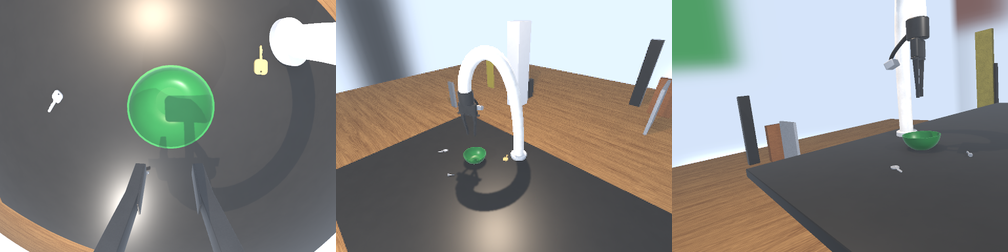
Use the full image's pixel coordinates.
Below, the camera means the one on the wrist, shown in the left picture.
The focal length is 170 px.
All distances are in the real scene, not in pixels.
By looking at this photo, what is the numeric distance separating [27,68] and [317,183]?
2.684 ft

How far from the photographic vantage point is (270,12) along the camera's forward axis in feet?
0.73

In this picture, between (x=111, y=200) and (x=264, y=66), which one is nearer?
(x=264, y=66)

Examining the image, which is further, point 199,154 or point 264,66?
point 199,154

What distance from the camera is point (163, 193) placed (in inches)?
14.59

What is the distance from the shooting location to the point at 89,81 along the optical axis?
0.27 meters

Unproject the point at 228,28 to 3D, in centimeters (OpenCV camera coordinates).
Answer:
(9.8, -15.8, 23.9)

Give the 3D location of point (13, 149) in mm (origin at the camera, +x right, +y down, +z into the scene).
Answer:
(-413, 62, 332)

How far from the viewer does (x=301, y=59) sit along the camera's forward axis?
0.23m

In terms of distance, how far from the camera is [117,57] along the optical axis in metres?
0.26

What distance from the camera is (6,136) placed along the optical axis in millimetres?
318

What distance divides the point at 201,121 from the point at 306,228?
0.76 meters

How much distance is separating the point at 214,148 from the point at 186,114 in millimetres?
91

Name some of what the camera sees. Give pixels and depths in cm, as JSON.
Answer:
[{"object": "bowl", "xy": [171, 106], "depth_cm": 28.9}, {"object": "key", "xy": [260, 64], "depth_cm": 25.8}]

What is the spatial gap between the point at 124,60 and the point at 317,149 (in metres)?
0.50

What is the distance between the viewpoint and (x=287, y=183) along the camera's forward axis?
37.3 cm

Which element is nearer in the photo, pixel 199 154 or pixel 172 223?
pixel 199 154

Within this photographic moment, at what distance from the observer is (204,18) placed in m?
0.23
